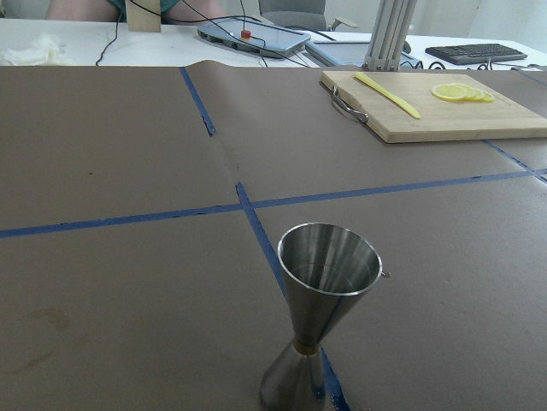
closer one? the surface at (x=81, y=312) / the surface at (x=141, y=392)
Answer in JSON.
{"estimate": "surface at (x=141, y=392)"}

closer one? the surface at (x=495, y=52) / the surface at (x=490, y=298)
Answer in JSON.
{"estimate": "surface at (x=490, y=298)"}

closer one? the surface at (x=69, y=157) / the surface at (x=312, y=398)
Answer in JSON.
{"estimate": "surface at (x=312, y=398)"}

